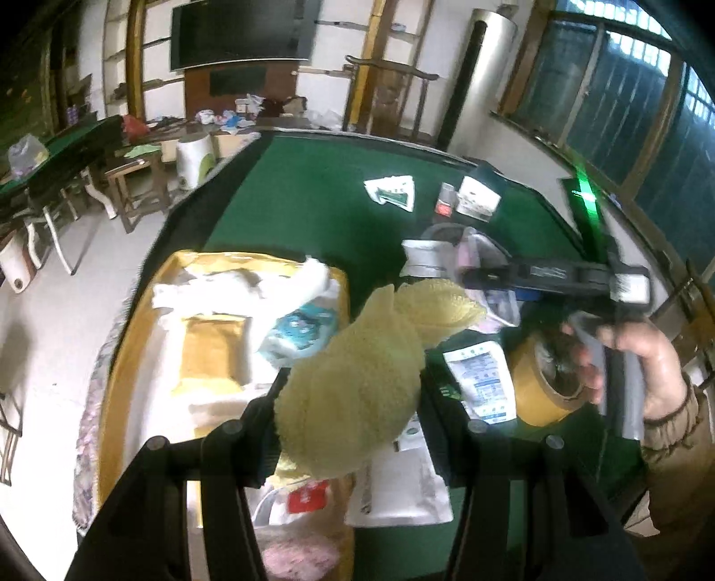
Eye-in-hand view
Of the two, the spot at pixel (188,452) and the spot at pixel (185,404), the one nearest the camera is the spot at pixel (188,452).
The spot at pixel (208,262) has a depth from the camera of 24.6 centimeters.
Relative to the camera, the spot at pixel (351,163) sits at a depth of 53.0 centimeters.
